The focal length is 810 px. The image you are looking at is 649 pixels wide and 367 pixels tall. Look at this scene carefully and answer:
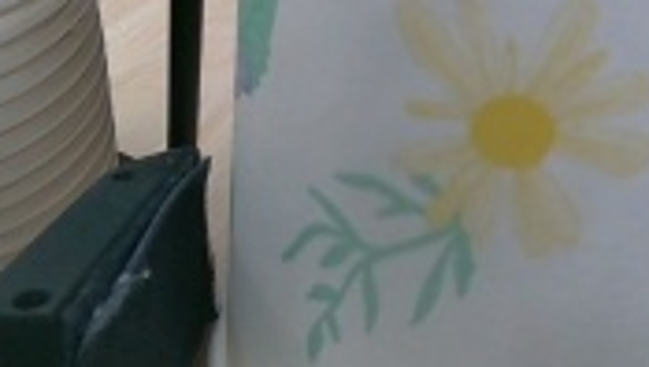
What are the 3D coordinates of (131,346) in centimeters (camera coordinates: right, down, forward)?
(-1.7, 1.5, 7.8)

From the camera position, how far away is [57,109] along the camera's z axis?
0.471 ft

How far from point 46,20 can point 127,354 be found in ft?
0.241

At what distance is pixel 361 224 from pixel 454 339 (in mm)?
16

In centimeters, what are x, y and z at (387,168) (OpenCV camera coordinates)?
(0.5, -0.1, 6.2)

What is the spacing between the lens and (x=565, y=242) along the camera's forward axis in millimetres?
59

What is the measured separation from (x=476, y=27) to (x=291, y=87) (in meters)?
0.018

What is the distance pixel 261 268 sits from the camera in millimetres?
73

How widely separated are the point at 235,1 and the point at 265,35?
0.268 meters

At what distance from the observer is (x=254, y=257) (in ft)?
0.243

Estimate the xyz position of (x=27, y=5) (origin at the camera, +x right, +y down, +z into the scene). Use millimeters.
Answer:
(-44, -27, 126)

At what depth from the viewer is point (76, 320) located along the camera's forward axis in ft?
0.226

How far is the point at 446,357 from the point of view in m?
0.075

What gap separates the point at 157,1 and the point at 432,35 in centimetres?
27.8

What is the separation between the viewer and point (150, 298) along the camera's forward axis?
0.265ft

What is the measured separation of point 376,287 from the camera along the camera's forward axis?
68 millimetres

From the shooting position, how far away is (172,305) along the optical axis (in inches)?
3.40
